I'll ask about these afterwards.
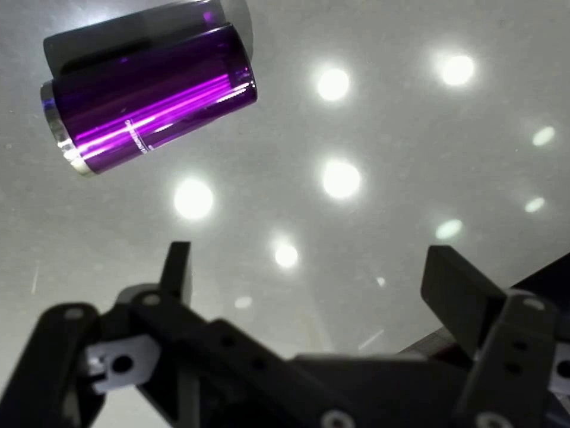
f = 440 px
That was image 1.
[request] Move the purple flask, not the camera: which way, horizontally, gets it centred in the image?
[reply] right
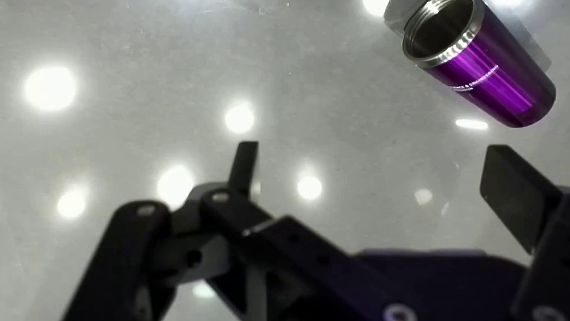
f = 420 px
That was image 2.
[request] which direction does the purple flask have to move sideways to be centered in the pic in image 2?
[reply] left
